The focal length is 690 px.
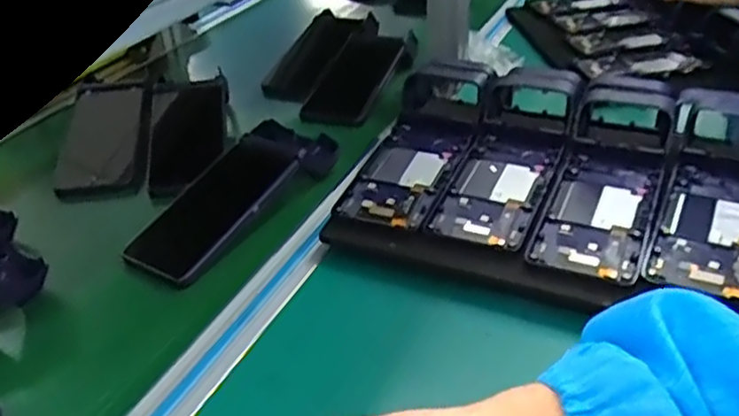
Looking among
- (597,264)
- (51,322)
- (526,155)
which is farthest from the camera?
(526,155)

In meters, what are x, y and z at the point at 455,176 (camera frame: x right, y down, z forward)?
(0.077, -0.028, 0.610)

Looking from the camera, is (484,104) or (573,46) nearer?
(484,104)

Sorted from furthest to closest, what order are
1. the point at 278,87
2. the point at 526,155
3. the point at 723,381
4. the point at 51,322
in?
1. the point at 278,87
2. the point at 526,155
3. the point at 51,322
4. the point at 723,381

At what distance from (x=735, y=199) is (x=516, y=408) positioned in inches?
15.49

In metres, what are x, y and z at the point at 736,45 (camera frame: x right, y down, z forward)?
(0.470, -0.208, 0.879)

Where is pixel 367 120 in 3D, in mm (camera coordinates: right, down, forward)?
(-3, -100, 790)

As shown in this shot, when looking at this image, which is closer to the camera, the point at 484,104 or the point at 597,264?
the point at 597,264

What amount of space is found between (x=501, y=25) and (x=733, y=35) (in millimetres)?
319

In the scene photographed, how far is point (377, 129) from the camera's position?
78.7 cm

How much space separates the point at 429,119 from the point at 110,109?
0.37 meters

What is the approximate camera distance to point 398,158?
2.115ft

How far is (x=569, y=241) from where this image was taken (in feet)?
1.72

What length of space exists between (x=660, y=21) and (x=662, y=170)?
0.45 m

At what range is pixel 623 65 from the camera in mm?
837

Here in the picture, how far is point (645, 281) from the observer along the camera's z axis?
19.32 inches

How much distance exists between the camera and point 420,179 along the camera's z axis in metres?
0.61

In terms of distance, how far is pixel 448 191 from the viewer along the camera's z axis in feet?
1.95

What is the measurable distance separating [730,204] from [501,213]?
17.7cm

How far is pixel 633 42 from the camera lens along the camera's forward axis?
0.92m

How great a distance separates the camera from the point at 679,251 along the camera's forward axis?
512mm

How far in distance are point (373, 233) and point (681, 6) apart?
0.63 m

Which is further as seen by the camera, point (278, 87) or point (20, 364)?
point (278, 87)
